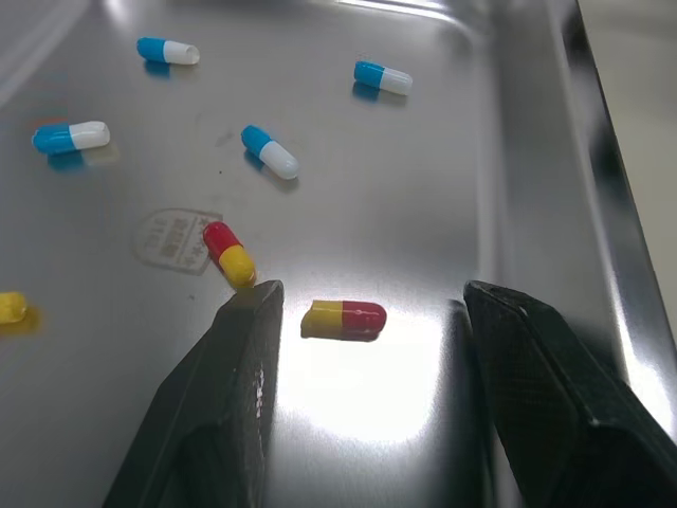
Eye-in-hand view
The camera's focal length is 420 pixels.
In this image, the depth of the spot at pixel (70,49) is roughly 15.2 cm.
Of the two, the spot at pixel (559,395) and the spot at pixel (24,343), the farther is the spot at pixel (24,343).
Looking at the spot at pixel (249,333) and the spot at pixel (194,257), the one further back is the spot at pixel (194,257).
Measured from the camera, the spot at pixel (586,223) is 9.7 cm away.
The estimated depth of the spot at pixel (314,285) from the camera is 10.8 cm.
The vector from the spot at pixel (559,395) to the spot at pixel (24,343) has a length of 11.1 cm.
